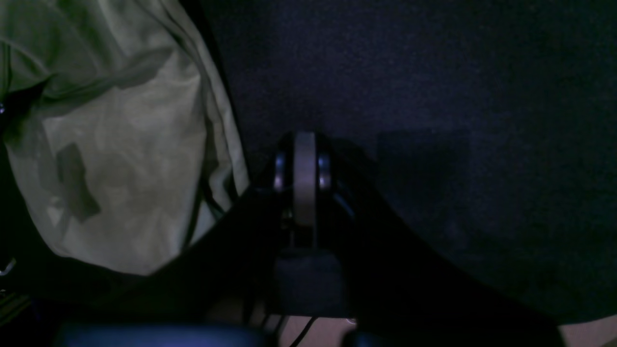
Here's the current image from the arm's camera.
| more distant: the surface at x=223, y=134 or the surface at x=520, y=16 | The surface at x=223, y=134. |
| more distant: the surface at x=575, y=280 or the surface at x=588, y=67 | The surface at x=575, y=280. |
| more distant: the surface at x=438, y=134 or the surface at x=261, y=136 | The surface at x=261, y=136. |
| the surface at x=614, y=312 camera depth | 13 cm. |
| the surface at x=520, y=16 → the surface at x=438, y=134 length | 5 cm. |
